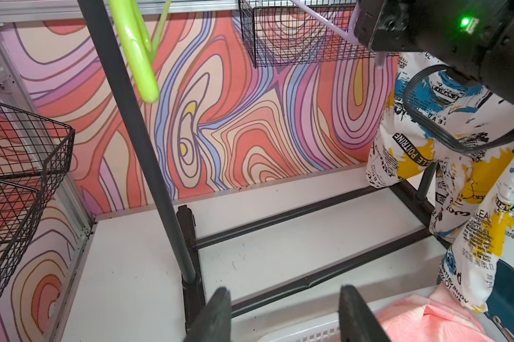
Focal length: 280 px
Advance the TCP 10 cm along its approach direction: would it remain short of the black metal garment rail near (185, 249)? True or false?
true
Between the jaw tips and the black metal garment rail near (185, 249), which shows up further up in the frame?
the black metal garment rail near (185, 249)
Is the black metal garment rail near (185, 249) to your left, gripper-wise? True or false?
true
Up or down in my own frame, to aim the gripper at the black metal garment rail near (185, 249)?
down
